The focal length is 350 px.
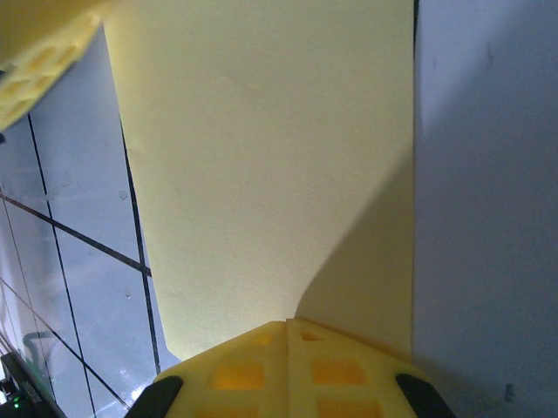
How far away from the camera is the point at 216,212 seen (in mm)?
102

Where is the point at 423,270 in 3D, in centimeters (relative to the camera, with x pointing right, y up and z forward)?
(2.8, -1.1, 6.6)

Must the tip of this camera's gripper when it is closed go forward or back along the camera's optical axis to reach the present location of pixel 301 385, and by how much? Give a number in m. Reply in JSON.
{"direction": "back", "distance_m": 0.033}

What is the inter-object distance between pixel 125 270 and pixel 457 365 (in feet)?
0.439

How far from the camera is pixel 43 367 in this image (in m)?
0.322

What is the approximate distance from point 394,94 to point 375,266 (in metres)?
0.035

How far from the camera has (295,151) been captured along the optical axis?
0.258 ft

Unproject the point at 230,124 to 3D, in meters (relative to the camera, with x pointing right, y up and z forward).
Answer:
(-0.012, 0.023, 0.089)

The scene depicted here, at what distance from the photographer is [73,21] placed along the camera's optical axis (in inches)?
3.30

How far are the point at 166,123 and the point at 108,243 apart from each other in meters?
0.078

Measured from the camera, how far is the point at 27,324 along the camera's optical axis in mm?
320

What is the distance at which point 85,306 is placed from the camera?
201 millimetres

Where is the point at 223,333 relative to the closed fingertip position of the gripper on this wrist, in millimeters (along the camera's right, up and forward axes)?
(-21, -6, 22)

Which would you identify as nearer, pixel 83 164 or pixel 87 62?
pixel 87 62

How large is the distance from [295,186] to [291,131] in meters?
0.013

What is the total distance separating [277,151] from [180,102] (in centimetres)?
3.8

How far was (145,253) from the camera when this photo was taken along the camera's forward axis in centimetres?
13.7

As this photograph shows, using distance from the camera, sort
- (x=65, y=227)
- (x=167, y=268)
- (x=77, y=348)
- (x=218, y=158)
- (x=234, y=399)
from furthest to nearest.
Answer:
1. (x=77, y=348)
2. (x=65, y=227)
3. (x=167, y=268)
4. (x=218, y=158)
5. (x=234, y=399)

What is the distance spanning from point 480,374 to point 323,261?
0.037m

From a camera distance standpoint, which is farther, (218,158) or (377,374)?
(218,158)

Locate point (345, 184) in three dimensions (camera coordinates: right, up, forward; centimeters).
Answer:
(1.4, 0.6, 7.3)

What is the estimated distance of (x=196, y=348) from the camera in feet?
0.423

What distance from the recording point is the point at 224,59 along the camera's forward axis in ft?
0.281

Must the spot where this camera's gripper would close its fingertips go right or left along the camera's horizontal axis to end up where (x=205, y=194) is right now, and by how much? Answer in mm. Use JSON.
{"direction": "left", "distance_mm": 24}

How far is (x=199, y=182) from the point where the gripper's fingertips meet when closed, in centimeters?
5.2

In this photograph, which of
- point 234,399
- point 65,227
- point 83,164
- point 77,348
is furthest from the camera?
point 77,348

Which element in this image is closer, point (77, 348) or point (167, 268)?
point (167, 268)
